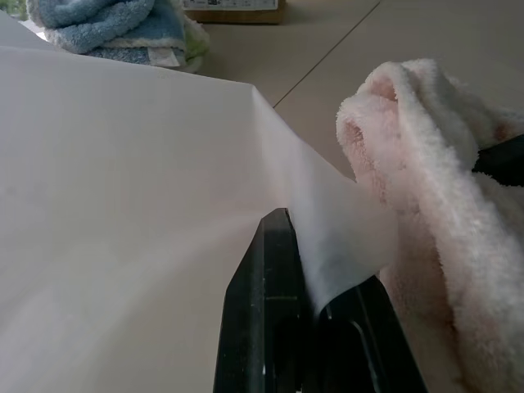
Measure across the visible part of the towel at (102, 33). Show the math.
True size ≈ 17.4 cm
Endpoints: (45, 33), (205, 33)
Apparent size = 205 - 45 = 160 px
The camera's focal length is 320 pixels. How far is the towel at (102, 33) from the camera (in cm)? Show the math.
Depth = focal length * true size / apparent size = 320 * 17.4 / 160 = 34.8 cm
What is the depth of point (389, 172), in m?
0.097
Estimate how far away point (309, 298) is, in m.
0.062
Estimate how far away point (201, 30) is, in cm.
40.5
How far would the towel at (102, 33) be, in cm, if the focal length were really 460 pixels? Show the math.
Depth = focal length * true size / apparent size = 460 * 17.4 / 160 = 50.0 cm
